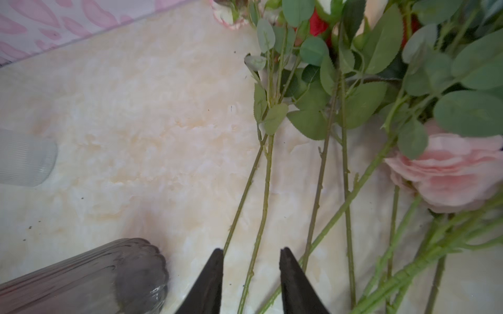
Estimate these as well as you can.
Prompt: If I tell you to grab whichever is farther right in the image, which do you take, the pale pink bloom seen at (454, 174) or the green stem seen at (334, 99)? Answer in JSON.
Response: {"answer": "the pale pink bloom"}

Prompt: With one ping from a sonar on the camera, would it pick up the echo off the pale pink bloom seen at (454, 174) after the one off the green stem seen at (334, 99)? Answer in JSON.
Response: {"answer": "no"}

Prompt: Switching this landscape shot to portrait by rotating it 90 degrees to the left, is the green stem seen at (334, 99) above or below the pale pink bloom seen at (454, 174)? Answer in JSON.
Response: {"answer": "below"}

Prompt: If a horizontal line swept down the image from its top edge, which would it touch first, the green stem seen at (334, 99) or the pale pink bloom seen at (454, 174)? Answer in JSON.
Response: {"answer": "the green stem"}

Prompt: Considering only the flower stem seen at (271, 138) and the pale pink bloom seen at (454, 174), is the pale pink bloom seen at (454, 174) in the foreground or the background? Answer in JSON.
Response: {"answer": "the foreground"}

